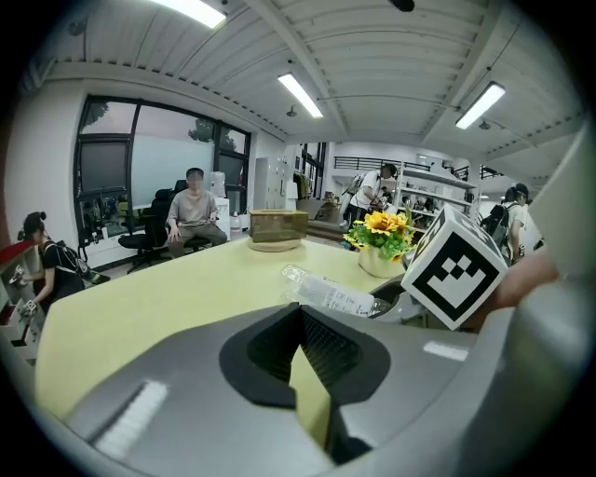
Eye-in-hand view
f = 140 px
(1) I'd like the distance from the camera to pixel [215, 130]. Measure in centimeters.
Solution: ~241.3 cm.
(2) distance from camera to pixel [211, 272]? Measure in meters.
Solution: ~0.307 m.
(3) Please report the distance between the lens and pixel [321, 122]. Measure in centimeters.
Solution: ~296.9 cm.
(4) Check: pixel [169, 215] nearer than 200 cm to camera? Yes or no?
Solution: Yes.
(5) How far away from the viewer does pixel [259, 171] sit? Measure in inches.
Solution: ~127.4 in.
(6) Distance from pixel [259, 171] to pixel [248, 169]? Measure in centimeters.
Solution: ~42.7 cm.
